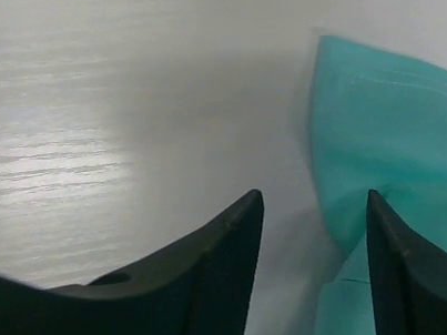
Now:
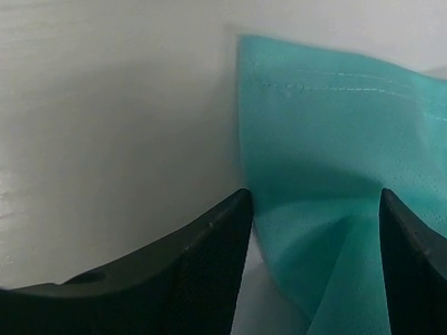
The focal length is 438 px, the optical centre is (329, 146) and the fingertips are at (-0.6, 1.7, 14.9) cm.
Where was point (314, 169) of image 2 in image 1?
[366, 142]
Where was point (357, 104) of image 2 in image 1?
[406, 96]
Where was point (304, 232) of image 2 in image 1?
[353, 189]
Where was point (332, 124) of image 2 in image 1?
[385, 109]
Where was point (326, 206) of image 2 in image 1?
[372, 172]
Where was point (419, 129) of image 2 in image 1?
out of view
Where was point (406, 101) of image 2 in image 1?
out of view
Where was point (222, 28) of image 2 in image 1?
[310, 30]
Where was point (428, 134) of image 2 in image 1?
out of view
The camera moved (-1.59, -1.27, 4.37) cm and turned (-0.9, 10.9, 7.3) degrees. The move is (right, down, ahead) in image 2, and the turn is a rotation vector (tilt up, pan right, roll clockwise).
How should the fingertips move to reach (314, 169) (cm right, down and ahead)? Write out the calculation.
In image 1: (366, 142)
Lens distortion: small
Corrected for the turn = (366, 142) rotated by (0.9, -10.9, -7.3) degrees = (281, 136)
Disparity in x = 281 - 314 = -33 px
Pixels from centre = 281 - 329 = -48 px
Depth = (focal length * move right - pixels from centre * move ahead) / disparity = (438 * (-1.59) - (-48) * 4.37) / (-33) = (-696.42 - (-209.76)) / (-33) = -486.66 / (-33) = 14.7 cm
Right of the camera = (x - centre x) * depth / focal length = (314 - 329) * 14.7 / 438 = -0.5 cm
Down from the camera = (y - centre y) * depth / focal length = (169 - 146) * 14.7 / 438 = 0.8 cm
Offset = (right, down, depth) - fingertips = (-0.5, 0.8, 14.7) - (-0.6, 1.7, 14.9) = (0.1, -0.9, -0.2) cm
Is that point where the fingertips would close? maybe
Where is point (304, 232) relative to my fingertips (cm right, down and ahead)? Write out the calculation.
In image 1: (353, 189)
Lens distortion: small
Corrected for the turn = (353, 189) rotated by (0.9, -10.9, -7.3) degrees = (274, 184)
Disparity in y = 184 - 232 = -48 px
Pixels from centre = 184 - 146 = 38 px
Depth = (focal length * move down - pixels from centre * move ahead) / disparity = (438 * (-1.27) - 38 * 4.37) / (-48) = (-556.26 - 166.06) / (-48) = -722.32 / (-48) = 15.0 cm
Right of the camera = (x - centre x) * depth / focal length = (304 - 329) * 15.0 / 438 = -0.9 cm
Down from the camera = (y - centre y) * depth / focal length = (232 - 146) * 15.0 / 438 = 2.9 cm
Offset = (right, down, depth) - fingertips = (-0.9, 2.9, 15.0) - (-0.6, 1.7, 14.9) = (-0.3, 1.2, 0.1) cm
Is that point where the fingertips would close? yes
